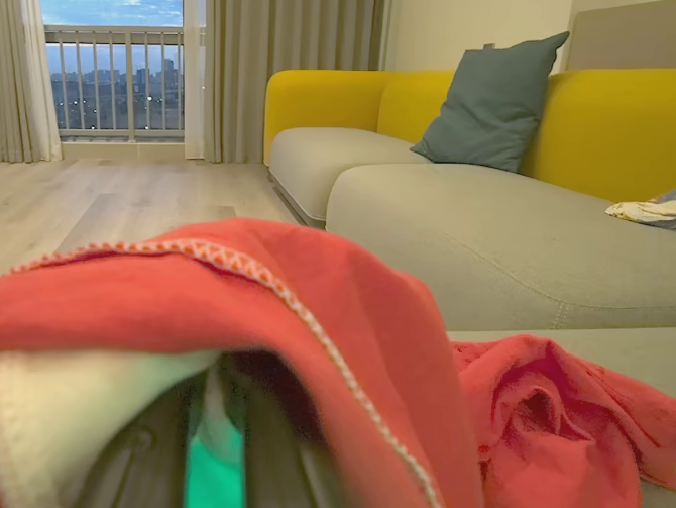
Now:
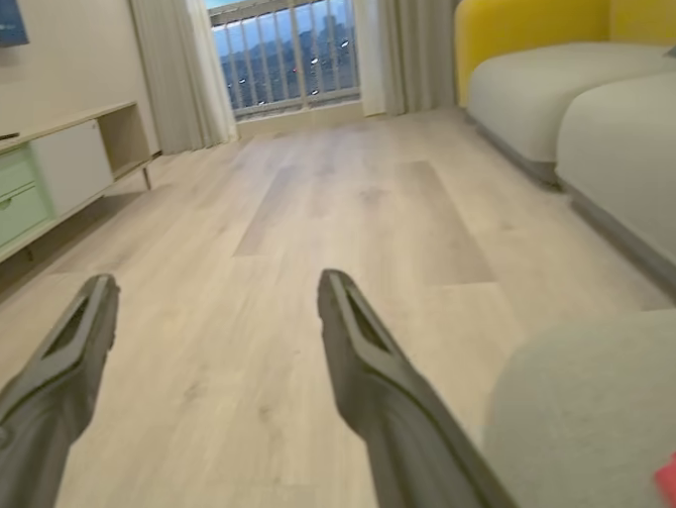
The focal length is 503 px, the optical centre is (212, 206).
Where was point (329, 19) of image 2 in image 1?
[166, 63]
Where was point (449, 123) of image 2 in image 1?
[255, 178]
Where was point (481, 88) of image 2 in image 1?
[280, 152]
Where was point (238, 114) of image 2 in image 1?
[64, 135]
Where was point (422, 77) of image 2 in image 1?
[236, 132]
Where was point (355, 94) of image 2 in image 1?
[179, 137]
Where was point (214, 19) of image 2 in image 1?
[49, 36]
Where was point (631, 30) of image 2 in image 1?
[392, 126]
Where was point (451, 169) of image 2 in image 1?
[248, 216]
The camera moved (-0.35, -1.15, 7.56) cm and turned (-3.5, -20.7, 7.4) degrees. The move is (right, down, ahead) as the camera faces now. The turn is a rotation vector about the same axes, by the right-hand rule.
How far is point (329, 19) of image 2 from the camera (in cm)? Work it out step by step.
Match in image 1: (166, 63)
Lens distortion: small
Corrected for the turn = (166, 63) rotated by (3.5, 20.7, -7.4) degrees = (330, 20)
Parallax in x = 330 − 329 = 1 px, too small to triangulate
Estimated depth ≈ 361.7 cm
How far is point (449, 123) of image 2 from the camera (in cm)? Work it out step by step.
Match in image 1: (255, 178)
Lens distortion: small
Corrected for the turn = (255, 178) rotated by (3.5, 20.7, -7.4) degrees = (446, 124)
Parallax in x = 446 − 449 = -3 px, too small to triangulate
Estimated depth ≈ 282.8 cm
